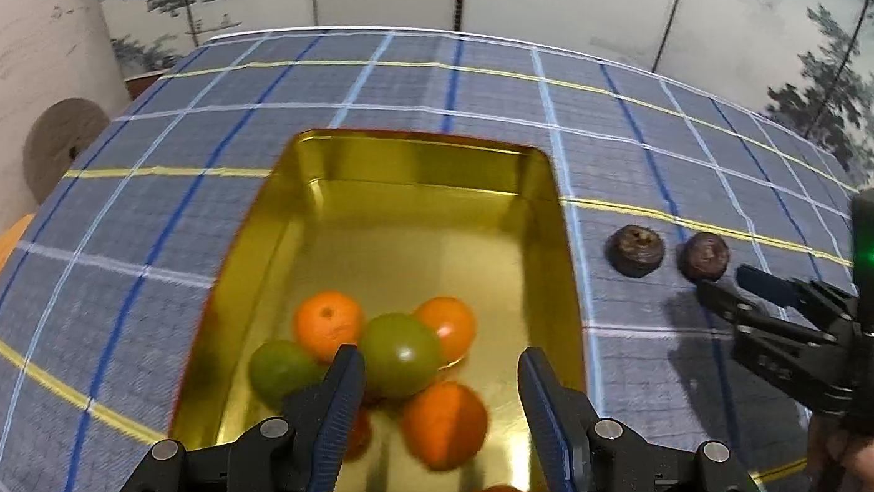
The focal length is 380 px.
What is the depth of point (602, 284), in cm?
24.0
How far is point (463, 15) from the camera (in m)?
0.755
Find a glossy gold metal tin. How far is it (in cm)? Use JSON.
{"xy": [393, 221], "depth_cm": 26.1}
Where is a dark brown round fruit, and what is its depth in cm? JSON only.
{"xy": [632, 250], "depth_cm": 23.5}
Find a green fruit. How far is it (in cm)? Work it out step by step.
Position in the image: (400, 351)
Endpoints: (392, 313), (409, 396)
Span in the image = √((409 - 392)² + (396 - 313)²) = 85 px
Actual span ≈ 3.7 cm
Distance = focal length × actual span / span in the image = 380 × 3.7 / 85 = 16.5 cm
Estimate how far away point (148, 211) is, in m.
0.259
